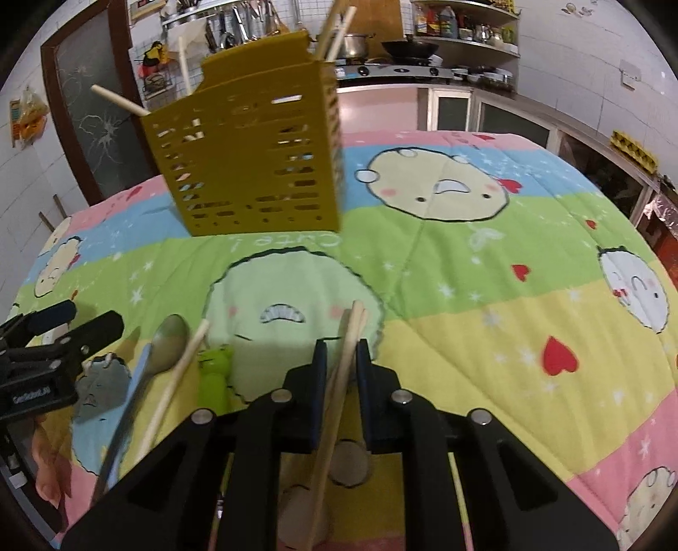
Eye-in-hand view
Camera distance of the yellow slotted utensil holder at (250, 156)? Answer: around 6.5 inches
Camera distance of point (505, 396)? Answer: around 4.0 inches
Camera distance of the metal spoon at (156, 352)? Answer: around 5.2 inches
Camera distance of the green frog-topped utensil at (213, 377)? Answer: around 4.7 inches
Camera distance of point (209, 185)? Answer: around 7.2 inches
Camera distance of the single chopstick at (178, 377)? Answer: around 4.9 inches
